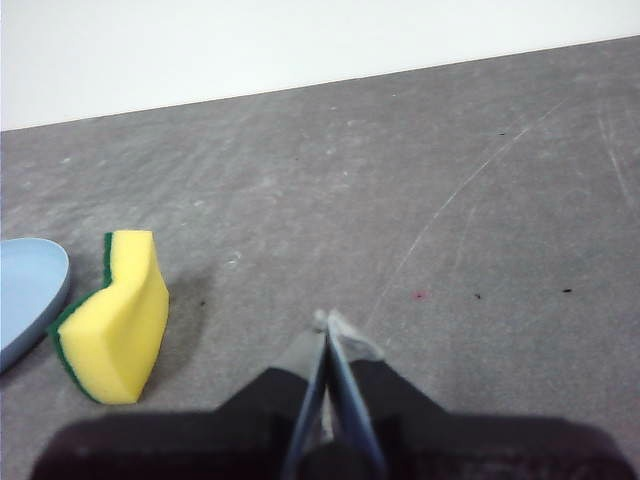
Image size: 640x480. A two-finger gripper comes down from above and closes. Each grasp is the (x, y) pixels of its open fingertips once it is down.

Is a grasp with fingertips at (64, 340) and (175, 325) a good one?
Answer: Yes

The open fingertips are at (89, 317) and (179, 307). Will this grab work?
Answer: Yes

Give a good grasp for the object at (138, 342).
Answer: [[51, 353], [172, 335]]

